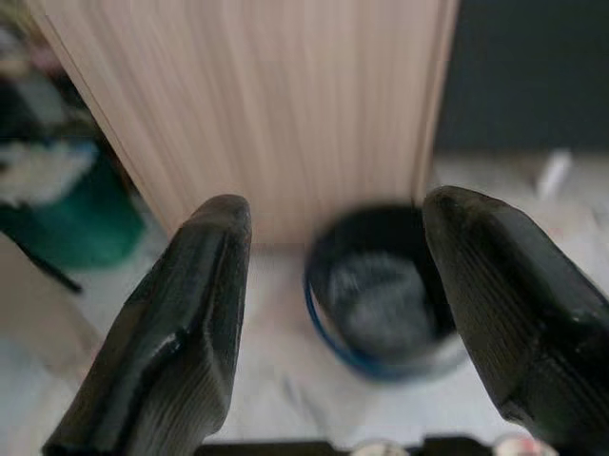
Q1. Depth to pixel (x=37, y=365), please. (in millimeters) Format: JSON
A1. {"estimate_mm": 882}

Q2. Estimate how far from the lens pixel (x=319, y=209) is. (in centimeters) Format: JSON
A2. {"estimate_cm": 79.3}

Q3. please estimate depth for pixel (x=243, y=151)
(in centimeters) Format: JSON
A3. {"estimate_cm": 68.6}

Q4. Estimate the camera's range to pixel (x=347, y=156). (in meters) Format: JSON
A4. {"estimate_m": 0.668}

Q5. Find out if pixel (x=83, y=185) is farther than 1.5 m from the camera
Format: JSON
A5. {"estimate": false}

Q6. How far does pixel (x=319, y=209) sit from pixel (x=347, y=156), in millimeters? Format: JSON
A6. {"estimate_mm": 159}

